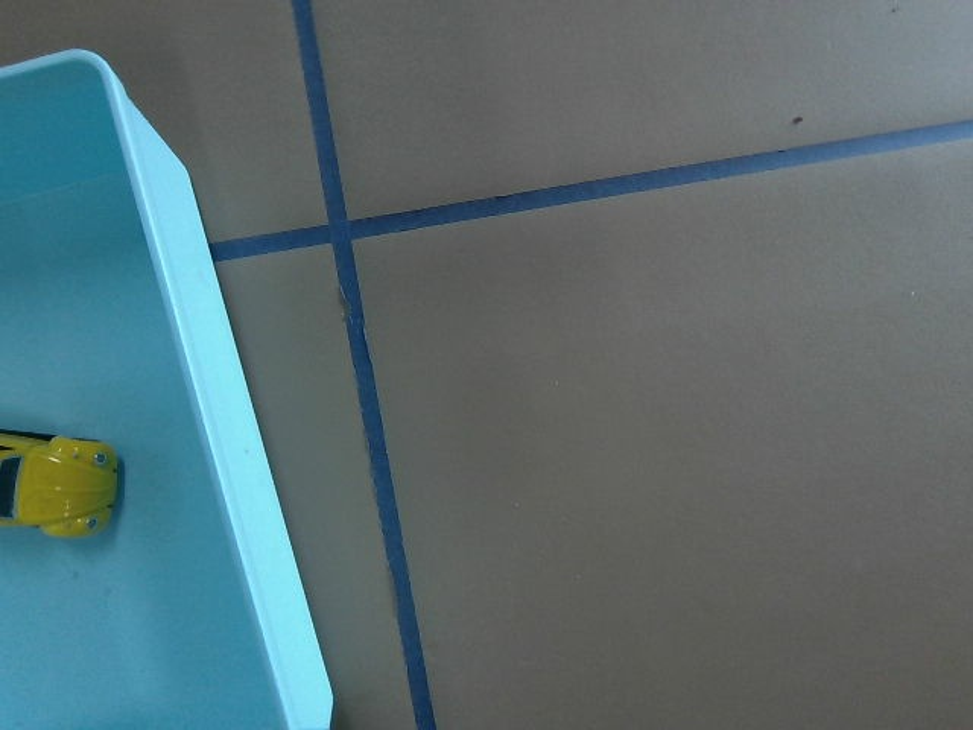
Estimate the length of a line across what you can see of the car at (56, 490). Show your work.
True size ≈ 4.8 cm
Edge pixels: (51, 536), (62, 436)
Apparent size = sqrt((62 - 51)^2 + (536 - 436)^2) = 101 px
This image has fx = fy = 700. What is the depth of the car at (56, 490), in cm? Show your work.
Depth = focal length * true size / apparent size = 700 * 4.8 / 101 = 33.3 cm
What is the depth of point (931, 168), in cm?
39.9
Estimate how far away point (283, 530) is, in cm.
36.1
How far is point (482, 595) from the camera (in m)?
0.38
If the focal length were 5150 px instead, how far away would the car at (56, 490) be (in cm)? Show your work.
Depth = focal length * true size / apparent size = 5150 * 4.8 / 101 = 244.8 cm
